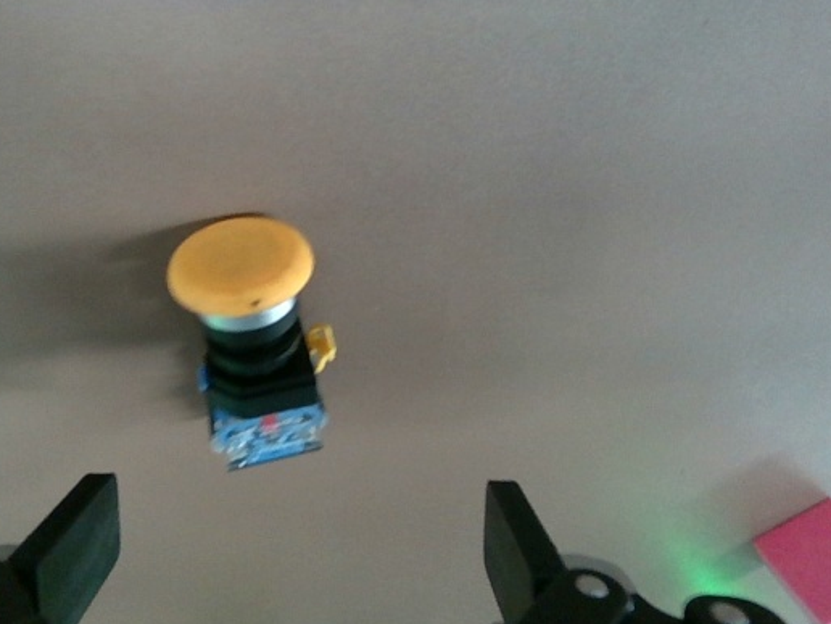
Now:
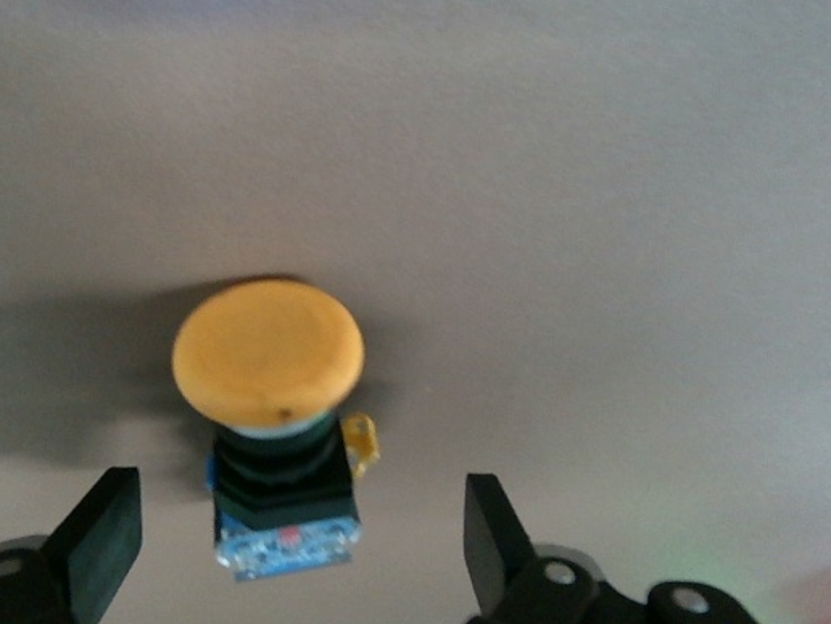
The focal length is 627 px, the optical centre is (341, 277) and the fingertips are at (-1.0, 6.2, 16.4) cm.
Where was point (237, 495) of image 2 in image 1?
[225, 389]
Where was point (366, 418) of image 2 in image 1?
[325, 326]
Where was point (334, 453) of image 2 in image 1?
[298, 348]
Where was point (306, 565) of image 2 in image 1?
[286, 452]
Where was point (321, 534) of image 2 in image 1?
[295, 422]
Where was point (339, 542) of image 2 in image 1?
[311, 430]
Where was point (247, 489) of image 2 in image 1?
[232, 381]
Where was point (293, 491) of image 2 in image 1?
[269, 382]
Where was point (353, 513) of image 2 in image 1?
[318, 401]
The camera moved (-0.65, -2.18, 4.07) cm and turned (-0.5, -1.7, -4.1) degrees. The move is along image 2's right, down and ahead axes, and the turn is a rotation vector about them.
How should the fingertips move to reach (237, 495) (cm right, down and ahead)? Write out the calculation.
Match in image 1: (225, 389)
Lens distortion: small
Corrected for the turn = (225, 389) rotated by (0.5, 1.7, 4.1) degrees = (237, 375)
Disparity in y = 375 - 495 = -120 px
Pixels from centre = 375 - 277 = 98 px
Depth = (focal length * move down - pixels from centre * move ahead) / disparity = (627 * (-2.18) - 98 * 4.07) / (-120) = (-1366.86 - 398.86) / (-120) = -1765.72 / (-120) = 14.7 cm
Right of the camera = (x - centre x) * depth / focal length = (237 - 341) * 14.7 / 627 = -2.4 cm
Down from the camera = (y - centre y) * depth / focal length = (495 - 277) * 14.7 / 627 = 5.1 cm
Offset = (right, down, depth) - fingertips = (-2.4, 5.1, 14.7) - (-1.0, 6.2, 16.4) = (-1.4, -1.1, -1.7) cm
Would closing now pinch that exact spot? maybe
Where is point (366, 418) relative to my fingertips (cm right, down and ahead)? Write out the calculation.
Match in image 1: (325, 326)
Lens distortion: small
Corrected for the turn = (325, 326) rotated by (0.5, 1.7, 4.1) degrees = (340, 320)
Disparity in y = 320 - 418 = -98 px
Pixels from centre = 320 - 277 = 43 px
Depth = (focal length * move down - pixels from centre * move ahead) / disparity = (627 * (-2.18) - 43 * 4.07) / (-98) = (-1366.86 - 175.01) / (-98) = -1541.87 / (-98) = 15.7 cm
Right of the camera = (x - centre x) * depth / focal length = (366 - 341) * 15.7 / 627 = 0.6 cm
Down from the camera = (y - centre y) * depth / focal length = (418 - 277) * 15.7 / 627 = 3.5 cm
Offset = (right, down, depth) - fingertips = (0.6, 3.5, 15.7) - (-1.0, 6.2, 16.4) = (1.6, -2.7, -0.7) cm
Would closing now pinch that exact spot? no
